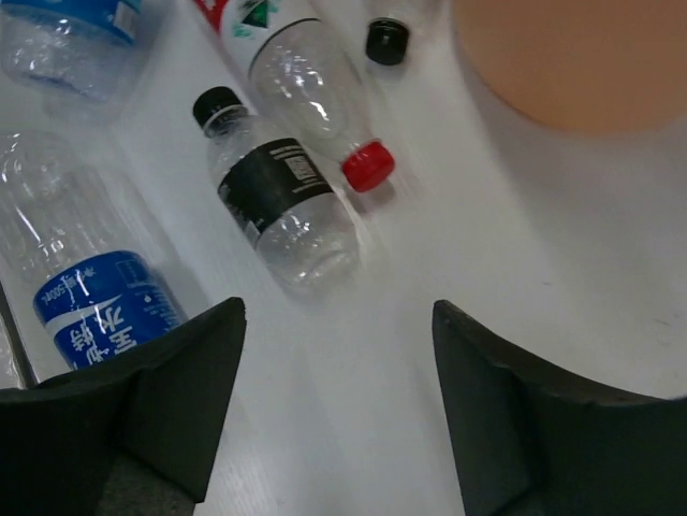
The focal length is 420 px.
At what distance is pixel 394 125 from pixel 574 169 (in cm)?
13.3

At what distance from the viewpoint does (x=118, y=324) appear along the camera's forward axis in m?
0.231

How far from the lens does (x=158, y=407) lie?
0.284 ft

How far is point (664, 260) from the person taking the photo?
11.38 inches

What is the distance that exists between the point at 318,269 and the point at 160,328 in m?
0.102

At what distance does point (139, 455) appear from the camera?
7.9 cm

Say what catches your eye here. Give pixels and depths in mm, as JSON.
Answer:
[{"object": "black-labelled bottle", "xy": [281, 203], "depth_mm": 238}]

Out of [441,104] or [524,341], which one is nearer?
[524,341]

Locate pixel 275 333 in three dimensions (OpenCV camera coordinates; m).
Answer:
(-0.053, 0.053, 0.286)

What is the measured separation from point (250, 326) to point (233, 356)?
15.2 cm

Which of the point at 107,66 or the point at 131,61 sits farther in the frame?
the point at 131,61

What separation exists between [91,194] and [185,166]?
0.230 feet

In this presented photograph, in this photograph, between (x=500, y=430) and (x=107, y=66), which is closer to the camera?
(x=500, y=430)

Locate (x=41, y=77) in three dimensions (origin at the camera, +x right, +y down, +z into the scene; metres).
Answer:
(-0.209, -0.119, 0.279)

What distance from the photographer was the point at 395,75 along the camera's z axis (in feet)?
1.021

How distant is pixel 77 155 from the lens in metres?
0.305

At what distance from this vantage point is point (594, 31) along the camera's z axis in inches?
8.15

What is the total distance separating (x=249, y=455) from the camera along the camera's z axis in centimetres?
27.4
